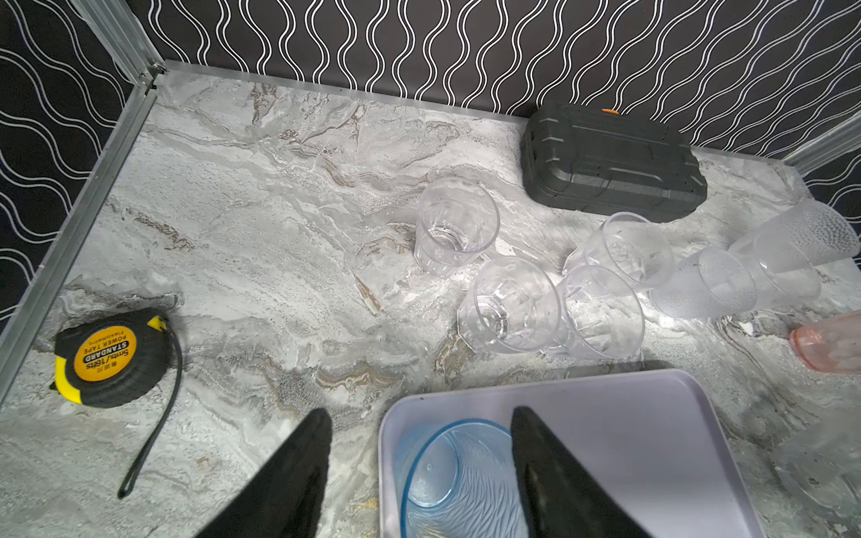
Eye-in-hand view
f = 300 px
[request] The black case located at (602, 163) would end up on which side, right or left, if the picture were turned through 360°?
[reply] right
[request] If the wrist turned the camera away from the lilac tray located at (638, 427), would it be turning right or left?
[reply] left
